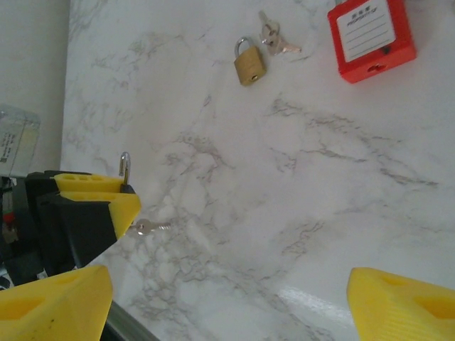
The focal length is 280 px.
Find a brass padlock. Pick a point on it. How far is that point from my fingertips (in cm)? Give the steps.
Where the fingertips would meet: pixel (229, 280), depth ≈ 9.3 cm
Brass padlock: pixel (249, 63), depth ≈ 23.4 cm
Forward = object depth − fingertip depth = 23.4 − 9.3 = 14.1 cm
Right of the fingertips ≈ 1.8 cm
Down from the fingertips ≈ -12.8 cm
Straight-line distance = √(forward² + right² + down²) = √(14.1² + 1.8² + (-12.8)²) = 19.1 cm
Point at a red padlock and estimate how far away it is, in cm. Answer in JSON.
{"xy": [373, 42], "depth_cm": 15.8}
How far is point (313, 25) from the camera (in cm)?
20.6
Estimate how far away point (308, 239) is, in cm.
20.4
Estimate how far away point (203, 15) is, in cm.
29.2
